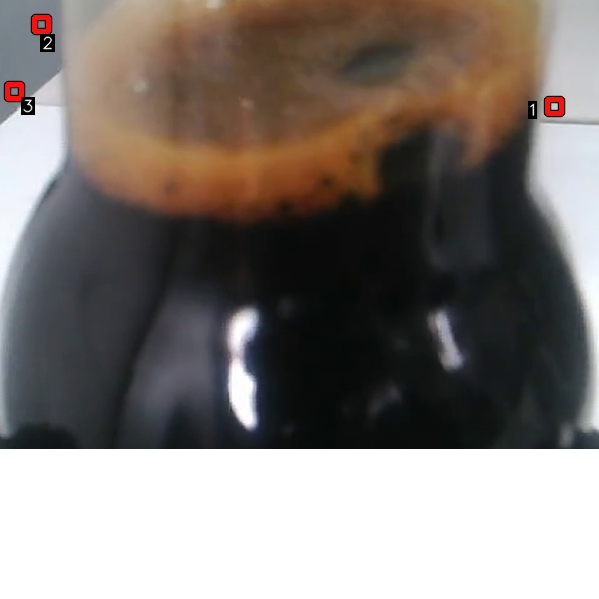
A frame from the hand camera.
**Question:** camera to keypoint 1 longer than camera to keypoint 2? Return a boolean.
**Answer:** false

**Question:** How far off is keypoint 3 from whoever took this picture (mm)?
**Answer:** about 1182 millimeters

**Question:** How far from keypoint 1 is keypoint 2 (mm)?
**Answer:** about 1026 millimeters

